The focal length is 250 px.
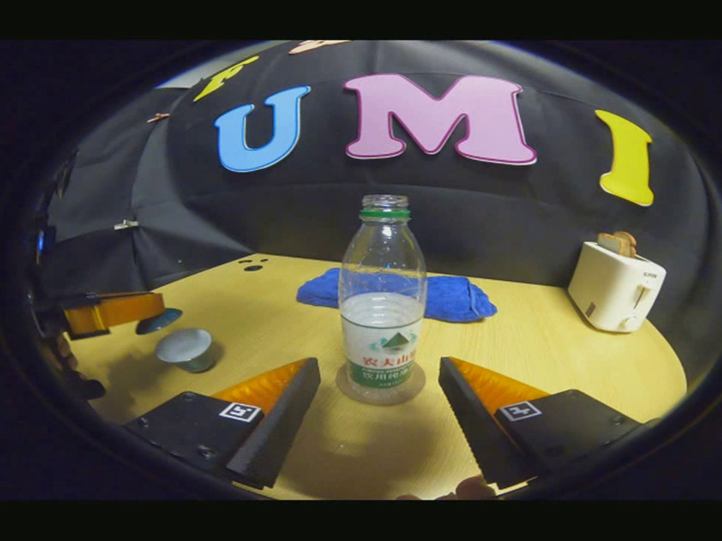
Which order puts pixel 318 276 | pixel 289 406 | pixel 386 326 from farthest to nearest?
pixel 318 276 → pixel 386 326 → pixel 289 406

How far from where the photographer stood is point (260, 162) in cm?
57.8

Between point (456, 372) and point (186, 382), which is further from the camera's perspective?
point (186, 382)

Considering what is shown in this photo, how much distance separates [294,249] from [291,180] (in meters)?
0.233

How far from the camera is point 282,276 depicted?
0.603 metres

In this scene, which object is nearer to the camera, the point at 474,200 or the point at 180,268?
the point at 474,200

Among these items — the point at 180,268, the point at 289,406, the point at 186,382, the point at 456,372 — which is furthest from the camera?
the point at 180,268

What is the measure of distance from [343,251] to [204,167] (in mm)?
572

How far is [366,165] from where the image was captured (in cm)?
51.5

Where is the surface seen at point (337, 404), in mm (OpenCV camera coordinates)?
(-27, 158, 223)

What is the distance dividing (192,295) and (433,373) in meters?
0.580

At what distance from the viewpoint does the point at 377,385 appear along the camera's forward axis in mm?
210

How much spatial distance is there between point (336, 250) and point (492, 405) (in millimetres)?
614

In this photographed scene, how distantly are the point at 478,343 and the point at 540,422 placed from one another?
295mm

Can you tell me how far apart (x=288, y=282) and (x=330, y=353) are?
0.299m

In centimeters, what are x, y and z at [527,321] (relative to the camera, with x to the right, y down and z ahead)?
(30.0, 9.6, 36.4)

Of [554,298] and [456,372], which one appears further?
[554,298]

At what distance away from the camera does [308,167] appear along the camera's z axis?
0.557 meters

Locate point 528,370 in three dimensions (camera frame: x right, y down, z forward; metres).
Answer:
(0.222, 0.144, 0.248)

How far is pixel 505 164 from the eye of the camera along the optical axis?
1.350 ft

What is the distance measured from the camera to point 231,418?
0.217 feet

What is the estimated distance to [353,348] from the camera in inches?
7.90

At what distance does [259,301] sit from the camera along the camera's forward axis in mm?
476
